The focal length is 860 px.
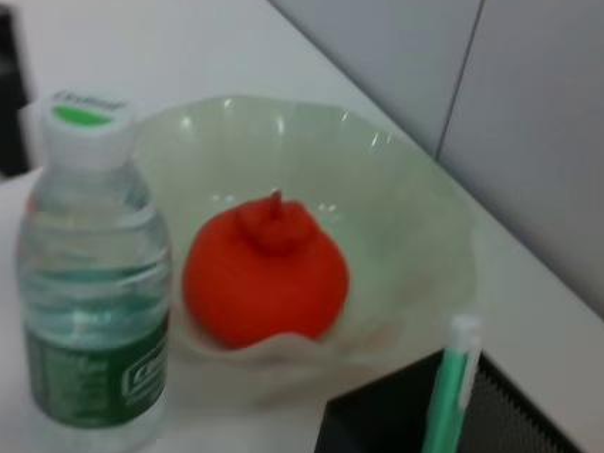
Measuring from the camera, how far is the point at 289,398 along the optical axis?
44.2 centimetres

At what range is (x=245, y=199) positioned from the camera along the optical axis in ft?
1.790

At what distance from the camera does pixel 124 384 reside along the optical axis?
1.197 feet

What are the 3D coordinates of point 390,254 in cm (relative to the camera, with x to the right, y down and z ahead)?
(5.4, 1.7, 52.2)

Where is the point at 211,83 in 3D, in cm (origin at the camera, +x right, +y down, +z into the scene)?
(-6.9, -10.9, 65.8)

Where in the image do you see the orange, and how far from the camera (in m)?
(265, 279), 0.437 m

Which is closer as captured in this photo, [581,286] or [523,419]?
[523,419]

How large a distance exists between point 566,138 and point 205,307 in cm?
24.3

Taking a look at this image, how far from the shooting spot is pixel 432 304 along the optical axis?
45.7cm

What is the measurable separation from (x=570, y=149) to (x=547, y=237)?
66 millimetres

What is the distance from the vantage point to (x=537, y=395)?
466 mm

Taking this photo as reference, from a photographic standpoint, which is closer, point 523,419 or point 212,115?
point 523,419

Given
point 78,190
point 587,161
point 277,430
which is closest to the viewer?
point 78,190

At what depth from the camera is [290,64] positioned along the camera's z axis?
0.695 meters

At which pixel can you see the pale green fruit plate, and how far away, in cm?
(431, 227), 50.8 cm

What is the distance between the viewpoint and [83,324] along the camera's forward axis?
1.106 feet

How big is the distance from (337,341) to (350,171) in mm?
124

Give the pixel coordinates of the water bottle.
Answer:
[94, 279]

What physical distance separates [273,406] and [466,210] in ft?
0.533

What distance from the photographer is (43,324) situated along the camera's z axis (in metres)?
0.342
